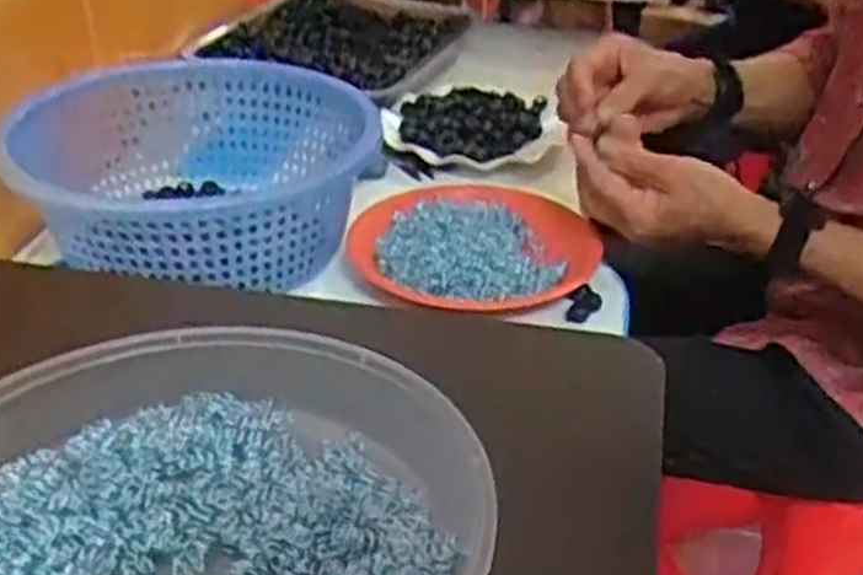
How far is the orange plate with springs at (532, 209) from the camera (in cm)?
76.7
